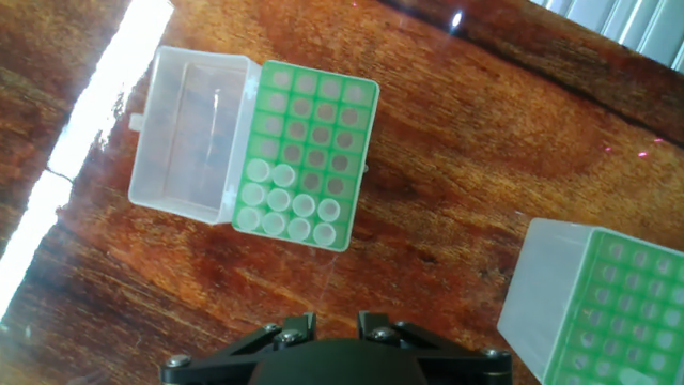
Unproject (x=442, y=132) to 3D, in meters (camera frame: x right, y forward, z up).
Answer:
(0.097, 0.480, 0.056)

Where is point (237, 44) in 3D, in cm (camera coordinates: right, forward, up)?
(-10.6, 47.6, 14.1)

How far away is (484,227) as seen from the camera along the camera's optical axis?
19.02 inches

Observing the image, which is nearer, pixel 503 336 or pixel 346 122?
pixel 346 122

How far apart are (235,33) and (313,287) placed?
0.262 metres

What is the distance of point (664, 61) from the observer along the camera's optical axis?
18.94 inches

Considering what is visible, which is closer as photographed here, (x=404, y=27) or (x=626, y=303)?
(x=626, y=303)

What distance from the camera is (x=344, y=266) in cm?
48.3

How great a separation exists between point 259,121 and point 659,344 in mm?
331

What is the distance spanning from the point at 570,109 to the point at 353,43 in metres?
0.224

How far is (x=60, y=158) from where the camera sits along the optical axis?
0.479 meters

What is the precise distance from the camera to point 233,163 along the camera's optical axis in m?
0.359

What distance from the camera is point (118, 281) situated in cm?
48.3

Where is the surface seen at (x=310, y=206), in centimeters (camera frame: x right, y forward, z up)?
(-2.4, 33.7, -1.3)

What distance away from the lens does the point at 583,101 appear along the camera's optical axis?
1.573ft

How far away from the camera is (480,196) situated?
18.98 inches

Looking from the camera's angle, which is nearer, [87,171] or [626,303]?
[626,303]

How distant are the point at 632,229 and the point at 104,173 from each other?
527 mm

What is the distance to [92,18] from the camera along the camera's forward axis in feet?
1.558

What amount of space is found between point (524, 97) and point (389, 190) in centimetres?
16.1

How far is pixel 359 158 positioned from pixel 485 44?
22.1cm
